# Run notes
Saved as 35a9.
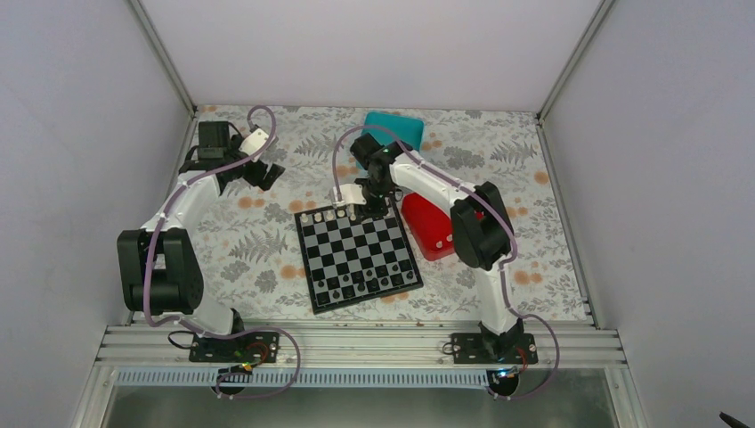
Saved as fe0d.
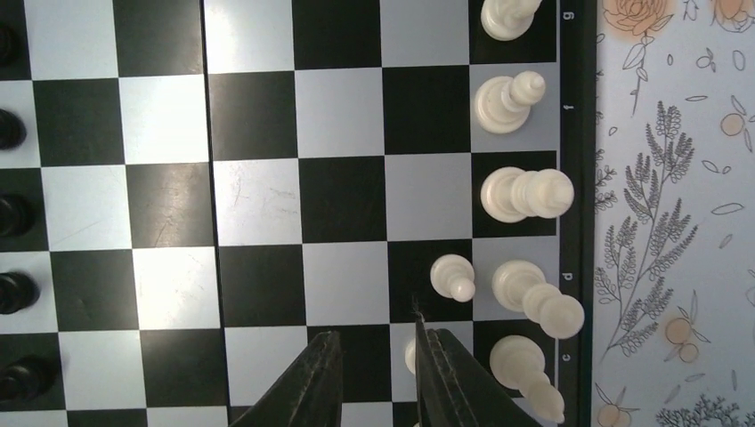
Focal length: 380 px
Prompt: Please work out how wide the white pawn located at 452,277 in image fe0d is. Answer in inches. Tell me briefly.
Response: For the white pawn located at 452,277 in image fe0d, the width is 0.6 inches.

